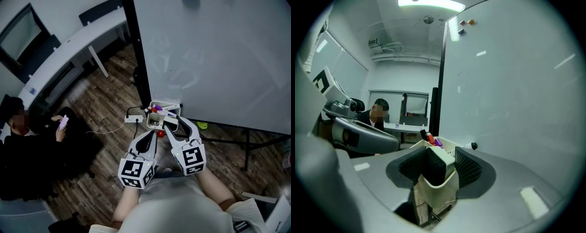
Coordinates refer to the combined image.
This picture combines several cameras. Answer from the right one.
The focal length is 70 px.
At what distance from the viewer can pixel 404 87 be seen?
1957 mm

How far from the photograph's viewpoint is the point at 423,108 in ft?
7.62

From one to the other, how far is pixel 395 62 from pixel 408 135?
263.8 centimetres

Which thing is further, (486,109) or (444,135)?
(444,135)

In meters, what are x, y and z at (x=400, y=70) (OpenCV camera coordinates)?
(-1.335, -1.452, 1.882)

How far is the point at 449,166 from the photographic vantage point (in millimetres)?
88

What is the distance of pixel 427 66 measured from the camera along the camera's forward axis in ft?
6.80

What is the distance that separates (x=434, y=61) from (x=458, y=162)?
8.106 feet

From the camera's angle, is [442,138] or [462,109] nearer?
[462,109]

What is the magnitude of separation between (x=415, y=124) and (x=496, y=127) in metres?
2.00

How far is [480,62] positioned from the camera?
12.8 cm

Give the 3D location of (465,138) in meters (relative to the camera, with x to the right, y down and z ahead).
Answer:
(0.056, 0.053, 0.144)

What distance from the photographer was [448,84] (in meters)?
0.20

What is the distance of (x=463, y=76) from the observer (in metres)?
0.16

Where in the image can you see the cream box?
(436, 193)

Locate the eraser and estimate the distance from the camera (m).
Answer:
(431, 168), 0.096 m

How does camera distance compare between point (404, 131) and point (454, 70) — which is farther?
point (404, 131)

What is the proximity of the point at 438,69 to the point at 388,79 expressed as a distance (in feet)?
5.71

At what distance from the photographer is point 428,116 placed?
210.3 centimetres
